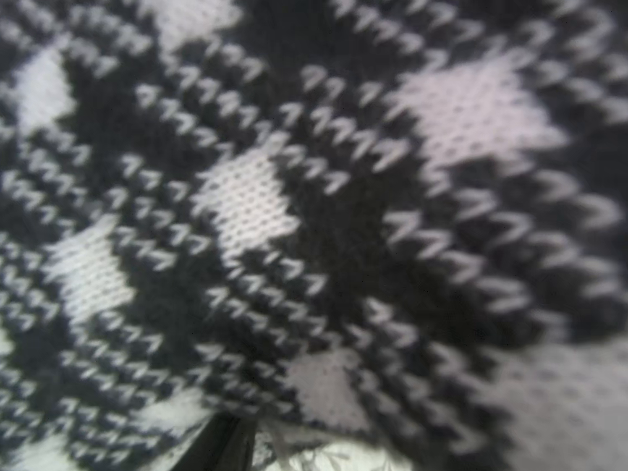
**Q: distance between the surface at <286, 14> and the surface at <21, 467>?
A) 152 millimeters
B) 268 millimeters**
A

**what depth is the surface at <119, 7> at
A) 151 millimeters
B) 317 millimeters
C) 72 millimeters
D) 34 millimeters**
C

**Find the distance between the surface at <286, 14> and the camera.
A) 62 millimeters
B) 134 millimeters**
A

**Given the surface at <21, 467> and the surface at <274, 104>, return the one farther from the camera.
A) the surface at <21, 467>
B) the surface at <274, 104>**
A

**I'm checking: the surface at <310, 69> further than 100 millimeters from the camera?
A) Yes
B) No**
B

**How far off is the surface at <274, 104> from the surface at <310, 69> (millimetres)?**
11 millimeters

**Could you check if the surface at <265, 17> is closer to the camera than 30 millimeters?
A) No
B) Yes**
A

